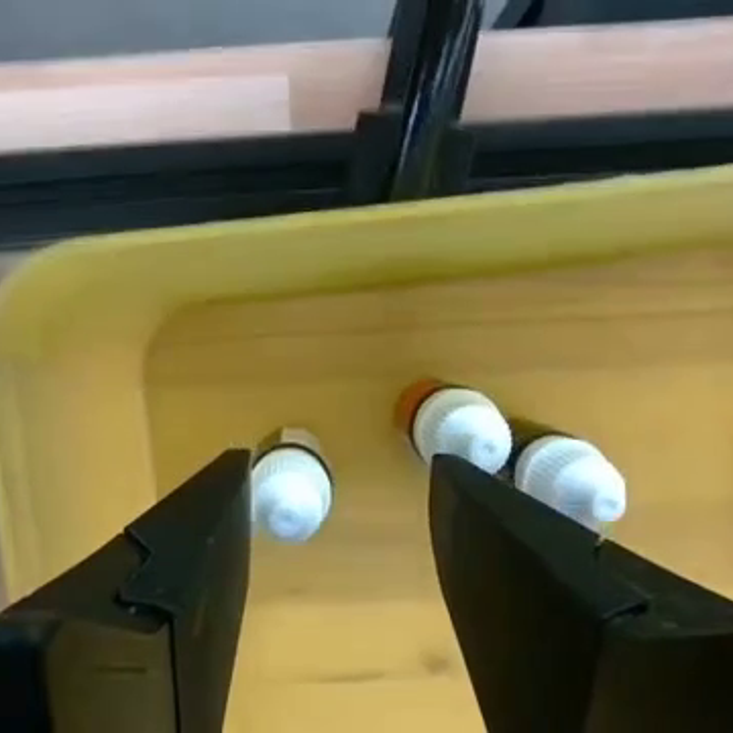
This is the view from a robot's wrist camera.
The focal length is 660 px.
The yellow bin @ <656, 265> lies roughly 10.7 cm from the fingertips.
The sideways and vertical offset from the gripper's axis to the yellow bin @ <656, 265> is 8.0 cm right and 2.5 cm up.
